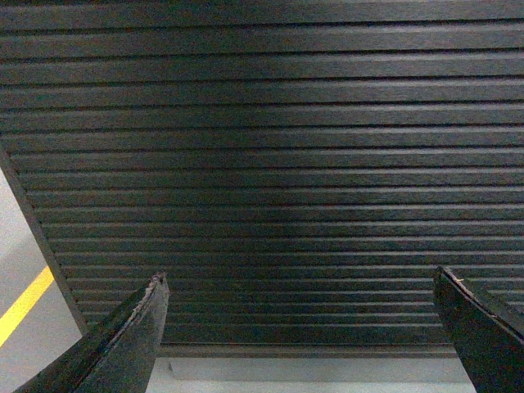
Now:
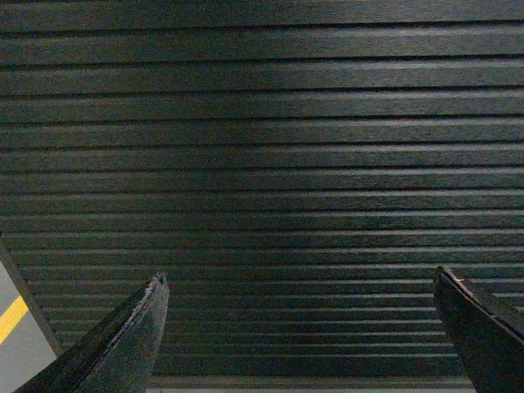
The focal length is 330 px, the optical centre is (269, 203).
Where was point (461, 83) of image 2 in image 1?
[437, 78]
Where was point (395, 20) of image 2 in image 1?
[377, 23]
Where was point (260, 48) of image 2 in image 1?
[261, 48]
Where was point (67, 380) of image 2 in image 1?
on the gripper
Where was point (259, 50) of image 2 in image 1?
[260, 49]
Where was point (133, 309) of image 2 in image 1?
on the gripper
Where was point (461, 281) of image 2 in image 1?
on the gripper
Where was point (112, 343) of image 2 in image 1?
on the gripper
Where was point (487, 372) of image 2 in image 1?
on the gripper
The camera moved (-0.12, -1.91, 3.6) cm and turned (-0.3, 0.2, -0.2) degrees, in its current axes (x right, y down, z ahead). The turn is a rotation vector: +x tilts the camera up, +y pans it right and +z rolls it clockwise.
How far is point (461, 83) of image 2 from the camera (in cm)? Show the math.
In image 1: (437, 78)
Lens distortion: small
Without the rotation = (437, 78) rotated by (0.3, -0.2, 0.2) degrees = (436, 77)
Parallax in x = 436 - 461 = -25 px
Pixels from centre = 436 - 269 = 167 px
Depth = (focal length * move right - pixels from centre * move ahead) / parallax = (330 * (-0.12) - 167 * 3.6) / (-25) = (-39.6 - 601.2) / (-25) = -640.8 / (-25) = 25.6 cm
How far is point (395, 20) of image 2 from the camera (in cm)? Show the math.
In image 1: (377, 23)
Lens distortion: small
Without the rotation = (377, 23) rotated by (0.3, -0.2, 0.2) degrees = (377, 21)
Parallax in x = 377 - 395 = -18 px
Pixels from centre = 377 - 269 = 108 px
Depth = (focal length * move right - pixels from centre * move ahead) / parallax = (330 * (-0.12) - 108 * 3.6) / (-18) = (-39.6 - 388.8) / (-18) = -428.4 / (-18) = 23.8 cm
